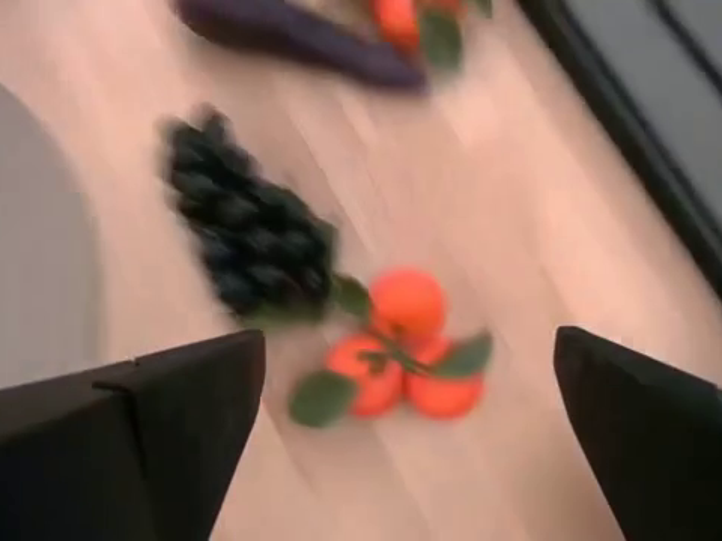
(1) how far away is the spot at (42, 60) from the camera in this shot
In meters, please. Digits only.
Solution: 0.285
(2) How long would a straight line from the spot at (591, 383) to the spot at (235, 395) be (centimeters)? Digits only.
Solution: 6.8
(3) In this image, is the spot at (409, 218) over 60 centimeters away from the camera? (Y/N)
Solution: N
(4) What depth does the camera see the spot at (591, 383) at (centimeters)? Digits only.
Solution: 9.3
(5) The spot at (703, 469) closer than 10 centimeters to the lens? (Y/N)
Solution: Y
